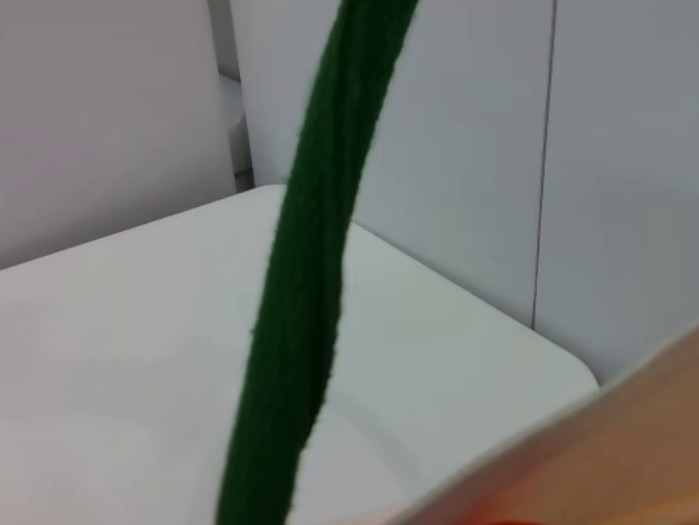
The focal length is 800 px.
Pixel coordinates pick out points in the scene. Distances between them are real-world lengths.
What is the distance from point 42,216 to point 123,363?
0.746 feet

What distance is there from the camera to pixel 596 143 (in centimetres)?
44.0

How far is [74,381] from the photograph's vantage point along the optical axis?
1.663 ft

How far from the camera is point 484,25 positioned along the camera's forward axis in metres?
0.483

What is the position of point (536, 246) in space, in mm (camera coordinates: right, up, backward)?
(118, 10, -504)

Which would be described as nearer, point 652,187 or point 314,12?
point 652,187

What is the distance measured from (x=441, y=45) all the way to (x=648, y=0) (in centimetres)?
15.8

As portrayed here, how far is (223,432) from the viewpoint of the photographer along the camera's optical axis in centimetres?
45.7

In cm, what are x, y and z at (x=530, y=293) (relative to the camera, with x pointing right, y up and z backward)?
(11.9, -2.0, -52.2)

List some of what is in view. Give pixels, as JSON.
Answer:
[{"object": "green handle", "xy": [301, 300]}]

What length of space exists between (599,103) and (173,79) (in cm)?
42.7

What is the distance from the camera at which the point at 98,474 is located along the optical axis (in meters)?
0.433

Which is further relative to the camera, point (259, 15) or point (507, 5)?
point (259, 15)

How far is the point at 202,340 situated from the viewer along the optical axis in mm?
537

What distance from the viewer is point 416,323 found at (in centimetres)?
54.0

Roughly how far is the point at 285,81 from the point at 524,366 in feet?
1.157

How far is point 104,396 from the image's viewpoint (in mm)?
491
